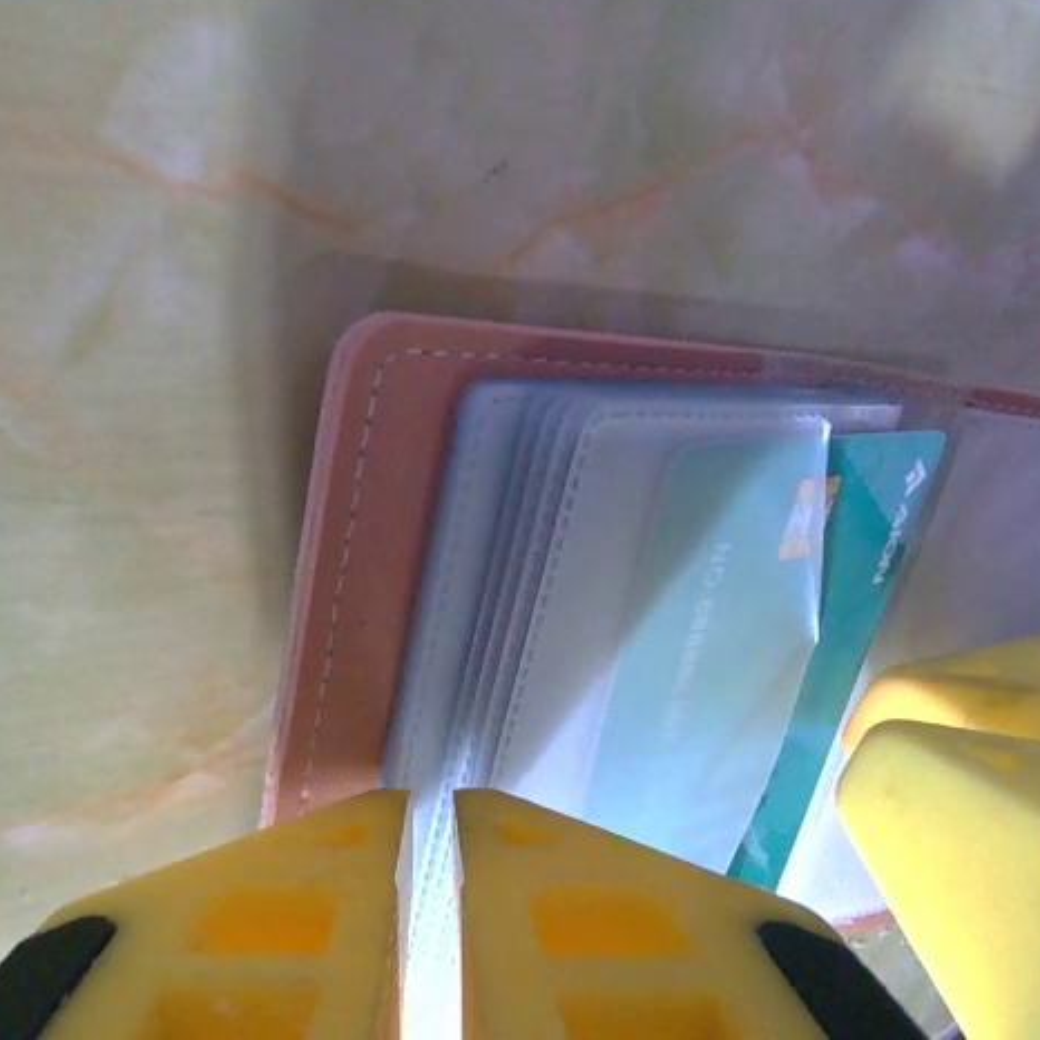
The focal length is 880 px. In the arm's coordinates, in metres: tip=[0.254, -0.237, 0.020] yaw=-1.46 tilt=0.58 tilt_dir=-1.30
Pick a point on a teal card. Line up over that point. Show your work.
Teal card: at (880, 472)
Going straight down, the gripper lands at: (431, 777)
Error right in the picture ≈ 0.062 m
Error up in the picture ≈ 0.025 m
Picture right, in the arm's axes = (cos(yaw), sin(yaw)) = (cos(-1.46), sin(-1.46)) = (0.111, -0.994)
Picture up, in the arm's axes = (-sin(yaw), cos(yaw)) = (0.994, 0.111)
Move = error right * picture right + error up * picture up = 0.062 * (0.111, -0.994) + 0.025 * (0.994, 0.111) = (0.032, -0.059) m
Target = tip + move = (0.254, -0.237) + (0.032, -0.059) = (0.286, -0.296) m
Distance to move = sqrt(0.032^2 + (-0.059)^2) = 0.067 m
Already lined up (within 0.02 m)? 0.067 >= 0.02, so no
